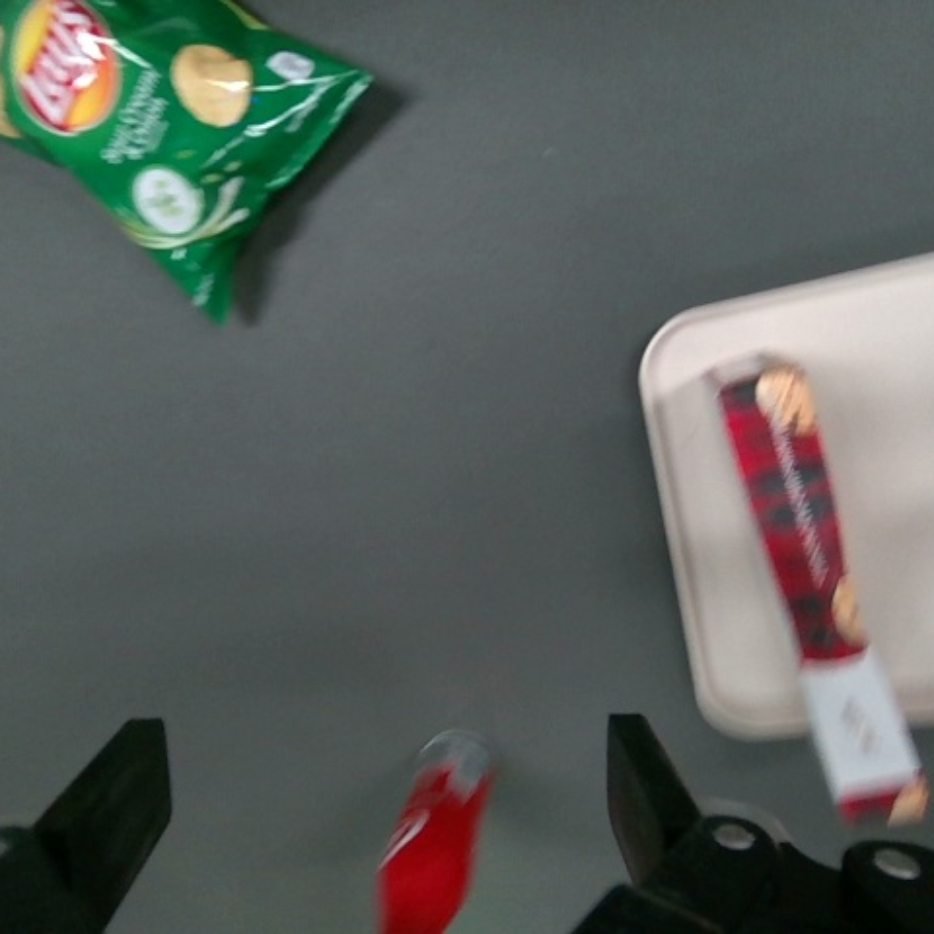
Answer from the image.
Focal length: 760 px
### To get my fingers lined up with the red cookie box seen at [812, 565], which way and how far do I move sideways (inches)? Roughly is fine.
8 in to the right

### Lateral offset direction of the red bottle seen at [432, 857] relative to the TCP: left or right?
right

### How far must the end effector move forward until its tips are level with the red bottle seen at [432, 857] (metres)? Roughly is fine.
0.23 m

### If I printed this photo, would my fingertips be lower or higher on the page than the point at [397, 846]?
higher

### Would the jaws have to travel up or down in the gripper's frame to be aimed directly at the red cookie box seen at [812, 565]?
down

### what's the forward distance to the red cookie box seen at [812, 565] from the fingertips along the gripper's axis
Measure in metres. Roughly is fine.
0.20 m

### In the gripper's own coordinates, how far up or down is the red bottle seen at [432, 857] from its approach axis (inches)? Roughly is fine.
8 in down

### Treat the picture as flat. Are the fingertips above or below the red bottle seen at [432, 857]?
above

